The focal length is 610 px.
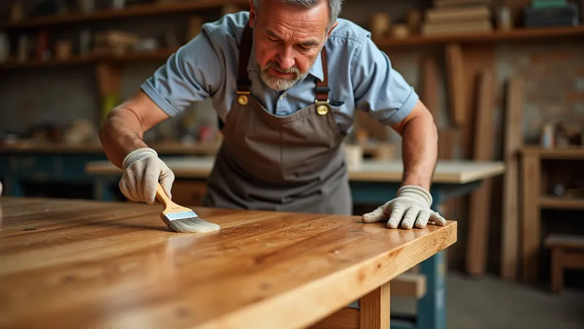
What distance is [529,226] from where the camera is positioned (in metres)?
4.39

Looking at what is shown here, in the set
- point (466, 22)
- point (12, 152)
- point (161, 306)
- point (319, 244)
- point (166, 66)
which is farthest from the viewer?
point (12, 152)

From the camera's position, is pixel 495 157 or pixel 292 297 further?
pixel 495 157

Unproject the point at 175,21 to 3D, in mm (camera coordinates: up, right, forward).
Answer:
(1376, -1120, 5824)

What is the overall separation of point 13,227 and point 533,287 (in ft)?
12.4

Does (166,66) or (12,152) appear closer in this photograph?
(166,66)

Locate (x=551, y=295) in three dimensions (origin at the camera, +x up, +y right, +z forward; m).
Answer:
(-0.86, 1.71, 3.98)

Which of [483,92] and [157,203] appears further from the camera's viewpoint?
[483,92]

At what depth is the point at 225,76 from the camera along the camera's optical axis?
6.11ft

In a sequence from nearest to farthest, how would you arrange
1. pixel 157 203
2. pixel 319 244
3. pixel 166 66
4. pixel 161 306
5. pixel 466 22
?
pixel 161 306
pixel 319 244
pixel 157 203
pixel 166 66
pixel 466 22

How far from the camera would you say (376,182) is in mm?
2938

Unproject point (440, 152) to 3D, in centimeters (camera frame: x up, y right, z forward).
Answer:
(10, 119, 485)

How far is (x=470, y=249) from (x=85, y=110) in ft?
13.4

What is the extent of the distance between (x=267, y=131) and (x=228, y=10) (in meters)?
3.59

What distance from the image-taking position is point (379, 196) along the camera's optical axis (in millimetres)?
2953

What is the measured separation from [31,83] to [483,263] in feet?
16.6

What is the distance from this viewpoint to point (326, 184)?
2113 mm

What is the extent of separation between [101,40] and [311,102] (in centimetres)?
451

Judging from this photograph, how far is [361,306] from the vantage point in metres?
1.24

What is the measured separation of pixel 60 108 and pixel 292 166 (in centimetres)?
516

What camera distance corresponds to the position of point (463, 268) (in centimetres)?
473

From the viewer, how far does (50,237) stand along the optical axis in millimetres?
1201

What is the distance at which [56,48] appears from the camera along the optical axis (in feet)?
20.3
